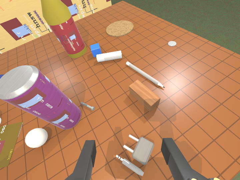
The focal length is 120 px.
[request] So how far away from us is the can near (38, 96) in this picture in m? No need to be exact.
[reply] 0.15
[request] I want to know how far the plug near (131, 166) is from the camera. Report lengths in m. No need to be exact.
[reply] 0.18
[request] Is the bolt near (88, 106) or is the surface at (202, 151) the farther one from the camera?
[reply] bolt near (88, 106)
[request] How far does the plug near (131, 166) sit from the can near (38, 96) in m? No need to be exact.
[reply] 0.17
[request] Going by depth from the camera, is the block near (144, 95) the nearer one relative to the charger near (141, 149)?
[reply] no
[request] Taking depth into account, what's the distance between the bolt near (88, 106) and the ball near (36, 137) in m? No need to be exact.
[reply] 0.10
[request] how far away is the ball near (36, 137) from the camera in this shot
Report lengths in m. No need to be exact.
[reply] 0.21
